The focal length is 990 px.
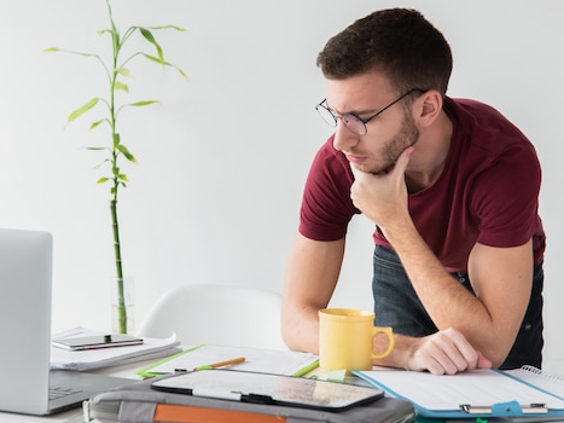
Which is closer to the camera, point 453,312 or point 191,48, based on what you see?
point 453,312

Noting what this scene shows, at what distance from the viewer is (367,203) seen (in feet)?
6.86

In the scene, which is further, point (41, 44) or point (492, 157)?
point (41, 44)

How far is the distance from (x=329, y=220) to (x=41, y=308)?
0.91 m

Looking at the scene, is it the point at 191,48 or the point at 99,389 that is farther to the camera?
the point at 191,48

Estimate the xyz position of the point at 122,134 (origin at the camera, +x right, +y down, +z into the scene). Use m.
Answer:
(-0.60, -0.29, 3.71)

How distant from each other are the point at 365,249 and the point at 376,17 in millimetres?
1461

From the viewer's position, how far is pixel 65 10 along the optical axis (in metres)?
3.78

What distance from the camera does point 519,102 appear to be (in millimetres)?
3192

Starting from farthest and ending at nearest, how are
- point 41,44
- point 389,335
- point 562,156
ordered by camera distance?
1. point 41,44
2. point 562,156
3. point 389,335

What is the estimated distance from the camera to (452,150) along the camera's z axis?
2120 millimetres

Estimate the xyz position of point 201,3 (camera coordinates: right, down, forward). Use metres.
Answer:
(-0.29, -0.75, 3.56)

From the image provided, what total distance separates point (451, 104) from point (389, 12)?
0.89ft

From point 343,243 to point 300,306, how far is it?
0.72 feet

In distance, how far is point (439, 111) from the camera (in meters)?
2.13

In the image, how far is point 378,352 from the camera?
174 cm

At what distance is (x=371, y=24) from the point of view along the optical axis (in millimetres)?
2046

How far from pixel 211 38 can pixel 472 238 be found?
164cm

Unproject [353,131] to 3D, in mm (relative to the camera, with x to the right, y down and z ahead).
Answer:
(145, -164, 2025)

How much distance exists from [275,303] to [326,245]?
0.88ft

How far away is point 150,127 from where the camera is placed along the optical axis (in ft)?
12.0

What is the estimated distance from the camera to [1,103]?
390cm

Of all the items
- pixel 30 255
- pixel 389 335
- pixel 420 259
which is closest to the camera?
pixel 30 255
